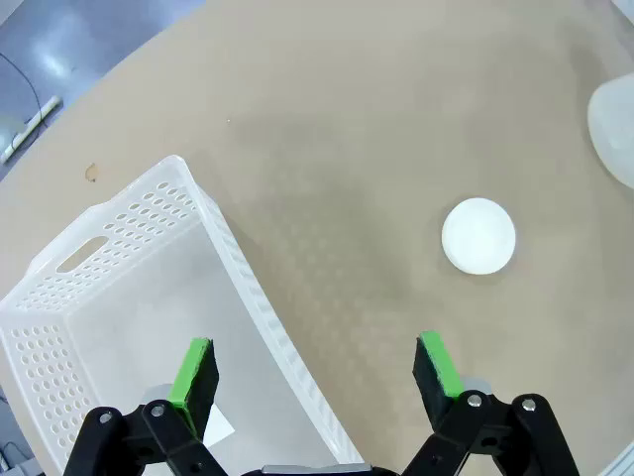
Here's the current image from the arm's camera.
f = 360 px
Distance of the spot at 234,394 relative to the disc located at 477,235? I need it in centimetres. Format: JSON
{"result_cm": 21.3}
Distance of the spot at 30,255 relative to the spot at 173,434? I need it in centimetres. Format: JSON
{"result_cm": 33.5}
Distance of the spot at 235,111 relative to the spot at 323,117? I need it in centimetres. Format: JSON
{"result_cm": 7.4}
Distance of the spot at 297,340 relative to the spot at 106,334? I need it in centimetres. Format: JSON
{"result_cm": 16.8}
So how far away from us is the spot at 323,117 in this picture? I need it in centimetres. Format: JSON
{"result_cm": 26.9}
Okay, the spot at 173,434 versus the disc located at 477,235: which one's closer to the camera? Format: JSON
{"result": "spot at 173,434"}
